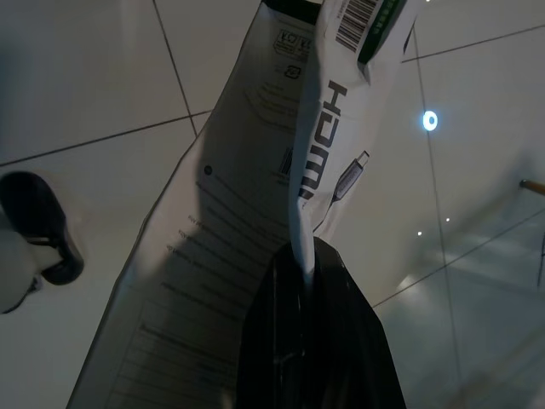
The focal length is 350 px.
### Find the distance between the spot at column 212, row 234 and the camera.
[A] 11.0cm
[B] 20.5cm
[A]

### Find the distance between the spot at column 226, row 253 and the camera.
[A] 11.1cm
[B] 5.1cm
[A]

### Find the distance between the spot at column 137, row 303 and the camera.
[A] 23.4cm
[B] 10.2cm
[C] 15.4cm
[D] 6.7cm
[B]

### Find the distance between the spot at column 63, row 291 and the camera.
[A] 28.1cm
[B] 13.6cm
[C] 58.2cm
[C]

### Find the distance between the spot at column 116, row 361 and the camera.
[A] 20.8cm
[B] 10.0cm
[B]

